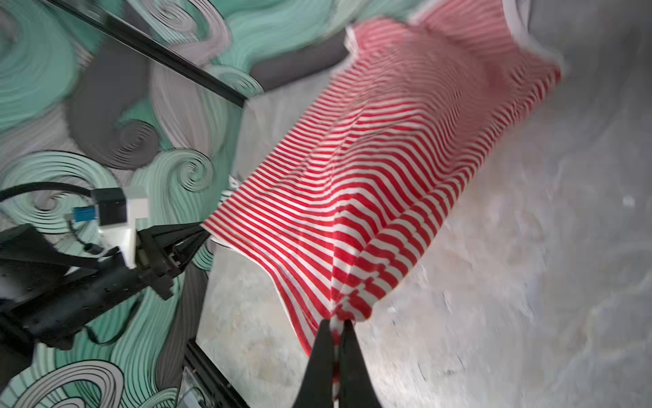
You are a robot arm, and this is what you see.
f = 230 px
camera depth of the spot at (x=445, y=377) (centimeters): 28
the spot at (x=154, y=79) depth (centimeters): 60
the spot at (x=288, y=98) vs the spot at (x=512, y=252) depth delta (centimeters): 33
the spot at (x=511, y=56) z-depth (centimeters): 28
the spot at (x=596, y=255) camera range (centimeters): 22
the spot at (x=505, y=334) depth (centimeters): 25
